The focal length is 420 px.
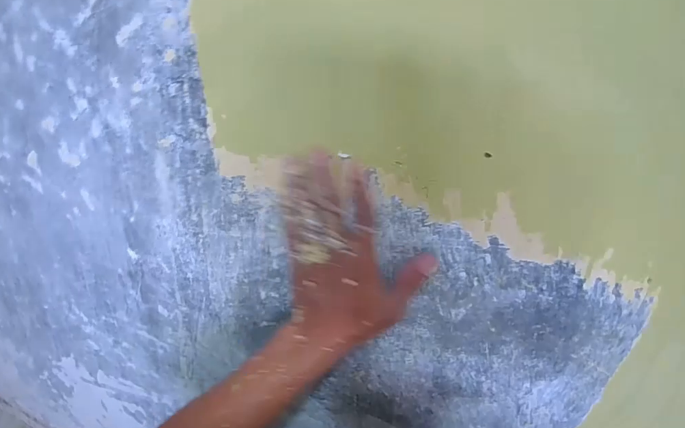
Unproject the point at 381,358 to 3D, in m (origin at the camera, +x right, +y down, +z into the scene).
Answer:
(0.042, 0.147, 0.413)

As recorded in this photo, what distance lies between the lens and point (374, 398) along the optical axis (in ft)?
1.448

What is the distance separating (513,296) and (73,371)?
68.4cm

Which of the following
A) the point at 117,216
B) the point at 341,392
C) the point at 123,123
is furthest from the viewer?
the point at 341,392

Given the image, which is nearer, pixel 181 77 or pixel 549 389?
pixel 181 77

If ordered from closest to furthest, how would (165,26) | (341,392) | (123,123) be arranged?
(165,26)
(123,123)
(341,392)

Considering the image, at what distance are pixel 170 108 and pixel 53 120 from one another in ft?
0.514

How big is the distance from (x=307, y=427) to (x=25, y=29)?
58.9cm

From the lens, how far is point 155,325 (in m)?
0.470

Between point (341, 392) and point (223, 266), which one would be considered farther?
point (341, 392)

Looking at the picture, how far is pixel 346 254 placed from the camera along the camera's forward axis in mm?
339

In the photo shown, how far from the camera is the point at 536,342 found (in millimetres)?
364

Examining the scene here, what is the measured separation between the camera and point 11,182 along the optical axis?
416mm

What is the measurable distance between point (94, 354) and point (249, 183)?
420mm

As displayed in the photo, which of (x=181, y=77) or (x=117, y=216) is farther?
(x=117, y=216)

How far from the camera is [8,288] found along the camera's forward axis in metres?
0.525

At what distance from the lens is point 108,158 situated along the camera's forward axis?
37.2 centimetres

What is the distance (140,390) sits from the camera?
550 mm

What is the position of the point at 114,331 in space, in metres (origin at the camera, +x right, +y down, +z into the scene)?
(-0.312, 0.156, 0.497)

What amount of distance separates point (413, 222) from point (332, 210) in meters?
0.068

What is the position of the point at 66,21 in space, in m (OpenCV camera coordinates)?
(-0.252, -0.202, 0.311)

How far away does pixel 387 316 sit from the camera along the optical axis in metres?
0.342

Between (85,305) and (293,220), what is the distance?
1.179 ft
